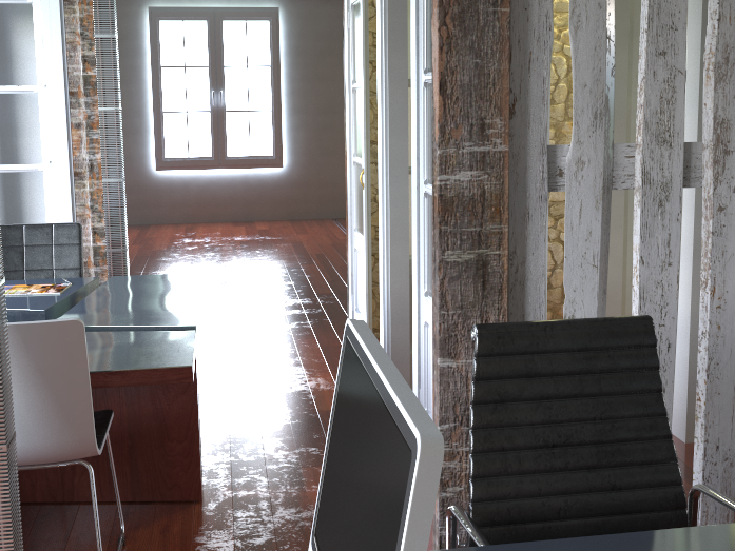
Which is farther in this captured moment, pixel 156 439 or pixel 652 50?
pixel 156 439

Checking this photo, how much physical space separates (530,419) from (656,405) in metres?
0.30

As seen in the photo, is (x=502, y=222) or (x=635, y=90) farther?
(x=635, y=90)

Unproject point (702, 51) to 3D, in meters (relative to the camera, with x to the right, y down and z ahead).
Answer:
(1.39, -0.93, 3.83)

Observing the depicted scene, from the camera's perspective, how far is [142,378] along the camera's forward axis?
10.0 feet

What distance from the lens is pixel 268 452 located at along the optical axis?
162 inches

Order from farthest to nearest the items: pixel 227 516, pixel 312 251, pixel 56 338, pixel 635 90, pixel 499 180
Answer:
pixel 312 251 → pixel 635 90 → pixel 227 516 → pixel 56 338 → pixel 499 180

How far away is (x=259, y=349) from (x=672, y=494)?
13.0 feet

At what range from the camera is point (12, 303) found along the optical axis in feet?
13.3

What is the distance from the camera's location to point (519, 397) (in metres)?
2.06

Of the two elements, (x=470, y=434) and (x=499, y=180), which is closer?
(x=470, y=434)

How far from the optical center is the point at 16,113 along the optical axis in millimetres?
5446

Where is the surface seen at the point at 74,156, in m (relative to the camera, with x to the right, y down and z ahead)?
(-1.63, -0.67, 5.19)

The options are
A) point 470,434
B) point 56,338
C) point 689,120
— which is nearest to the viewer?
point 470,434

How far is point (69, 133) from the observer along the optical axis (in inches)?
204

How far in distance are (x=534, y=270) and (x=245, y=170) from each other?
384 inches

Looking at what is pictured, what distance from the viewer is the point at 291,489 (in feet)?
12.2

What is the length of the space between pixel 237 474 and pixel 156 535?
58cm

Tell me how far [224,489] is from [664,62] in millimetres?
2361

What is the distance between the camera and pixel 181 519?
3.46 meters

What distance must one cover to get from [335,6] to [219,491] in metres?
9.01

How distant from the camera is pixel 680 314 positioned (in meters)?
4.12

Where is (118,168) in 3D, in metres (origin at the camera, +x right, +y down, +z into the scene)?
(-1.39, -0.60, 5.21)
